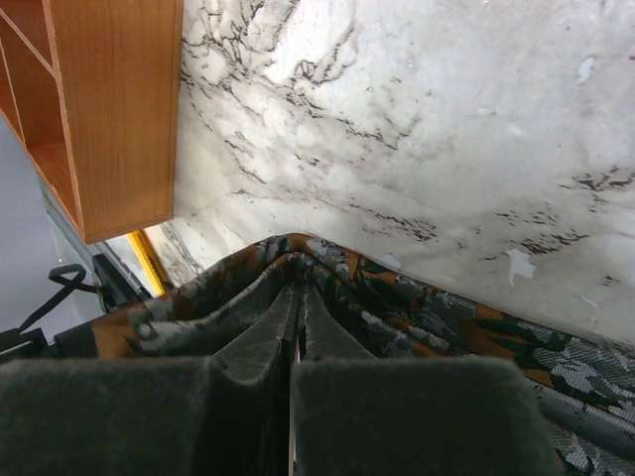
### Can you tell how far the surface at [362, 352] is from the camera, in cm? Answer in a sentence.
The estimated depth of the surface at [362, 352] from the camera is 8.4 centimeters.

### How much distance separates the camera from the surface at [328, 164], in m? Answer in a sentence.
Seen from the camera, the surface at [328, 164] lies at a depth of 0.129 meters.

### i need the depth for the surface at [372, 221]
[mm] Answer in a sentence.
The surface at [372, 221] appears at a camera distance of 124 millimeters.

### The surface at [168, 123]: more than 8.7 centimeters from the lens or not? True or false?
true

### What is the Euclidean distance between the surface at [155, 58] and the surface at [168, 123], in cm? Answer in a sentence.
The Euclidean distance from the surface at [155, 58] to the surface at [168, 123] measures 3.3 centimeters.

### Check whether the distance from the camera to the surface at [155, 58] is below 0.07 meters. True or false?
false

